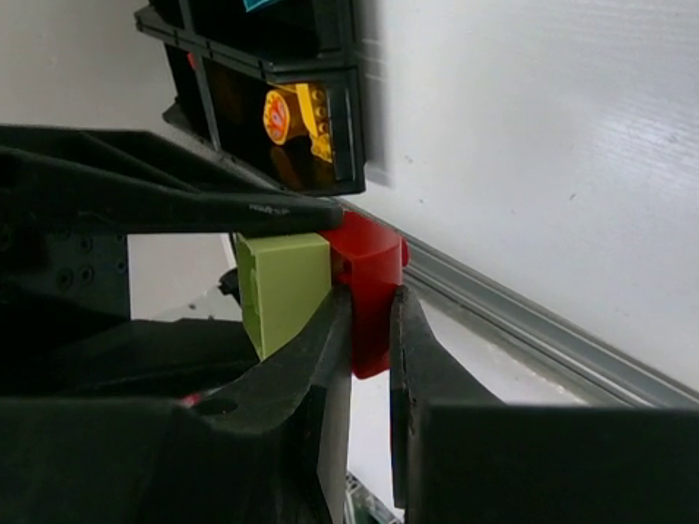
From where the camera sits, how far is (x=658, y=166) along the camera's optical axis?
323 millimetres

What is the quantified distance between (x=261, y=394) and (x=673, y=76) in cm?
30.6

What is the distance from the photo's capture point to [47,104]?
717mm

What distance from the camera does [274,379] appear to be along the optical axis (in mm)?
88

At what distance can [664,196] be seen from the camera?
12.97 inches

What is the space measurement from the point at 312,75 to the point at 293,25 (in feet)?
0.332

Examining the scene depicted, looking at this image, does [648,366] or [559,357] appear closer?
[648,366]

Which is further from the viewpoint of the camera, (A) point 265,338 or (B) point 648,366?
(B) point 648,366

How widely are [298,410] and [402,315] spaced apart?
5.1 centimetres

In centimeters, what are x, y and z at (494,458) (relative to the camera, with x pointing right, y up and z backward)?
(0.8, -1.1, -3.2)

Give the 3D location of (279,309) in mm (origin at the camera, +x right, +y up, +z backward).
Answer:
(-18, -12, -150)

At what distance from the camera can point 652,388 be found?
0.407m

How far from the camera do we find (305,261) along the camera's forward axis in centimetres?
14.8

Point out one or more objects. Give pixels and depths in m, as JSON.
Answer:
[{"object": "red lego", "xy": [367, 262], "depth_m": 0.142}, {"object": "green lego", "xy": [282, 292], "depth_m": 0.149}]

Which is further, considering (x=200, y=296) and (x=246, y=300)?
(x=200, y=296)

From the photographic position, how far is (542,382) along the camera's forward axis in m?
0.487

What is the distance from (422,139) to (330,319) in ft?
1.265

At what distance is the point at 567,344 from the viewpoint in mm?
457
